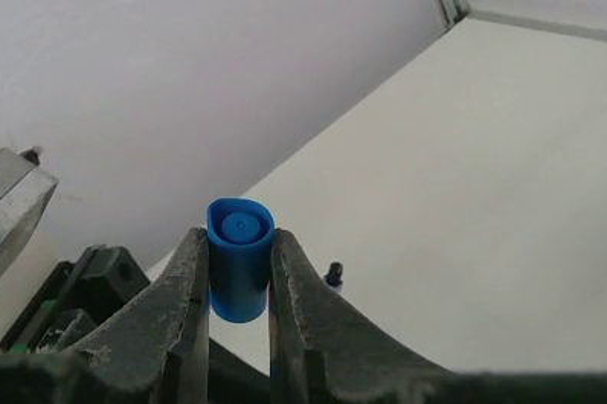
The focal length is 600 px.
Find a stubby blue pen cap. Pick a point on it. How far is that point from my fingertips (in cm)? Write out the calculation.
Where the fingertips would meet: pixel (242, 238), depth ≈ 14.9 cm
Stubby blue pen cap: pixel (240, 223), depth ≈ 13.8 cm
Ahead = object depth - fingertip depth = 13.8 - 14.9 = -1.1 cm
Right of the fingertips ≈ 0.0 cm
Down from the fingertips ≈ -0.5 cm
Distance = √(ahead² + right² + down²) = √((-1.1)² + 0.0² + (-0.5)²) = 1.2 cm
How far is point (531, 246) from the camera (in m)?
0.515
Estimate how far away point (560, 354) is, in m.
0.433
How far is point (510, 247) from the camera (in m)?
0.524
